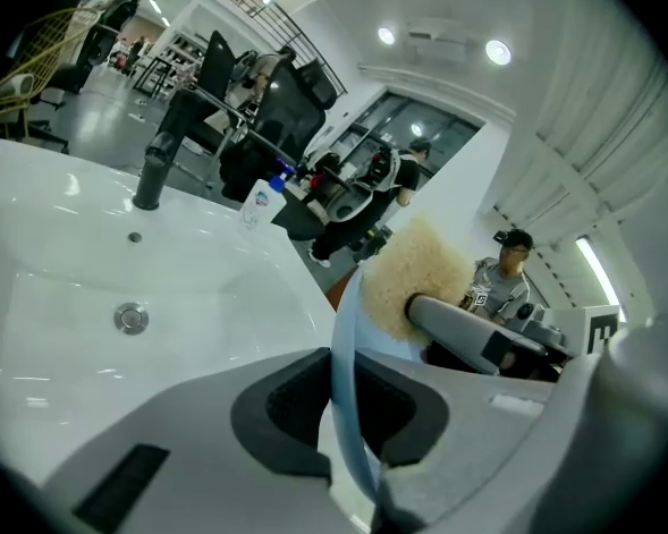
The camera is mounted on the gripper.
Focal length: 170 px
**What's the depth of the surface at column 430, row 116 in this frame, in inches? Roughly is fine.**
127 inches

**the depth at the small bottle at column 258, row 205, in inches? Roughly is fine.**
12 inches

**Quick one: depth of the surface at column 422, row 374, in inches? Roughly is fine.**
3 inches

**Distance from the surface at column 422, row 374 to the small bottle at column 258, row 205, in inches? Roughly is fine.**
14 inches

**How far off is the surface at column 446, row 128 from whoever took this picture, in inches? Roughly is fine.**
120 inches

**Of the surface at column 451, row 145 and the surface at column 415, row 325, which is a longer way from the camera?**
the surface at column 451, row 145

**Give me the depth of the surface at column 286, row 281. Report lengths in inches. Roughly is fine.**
14 inches

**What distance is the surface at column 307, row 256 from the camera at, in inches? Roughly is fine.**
71 inches

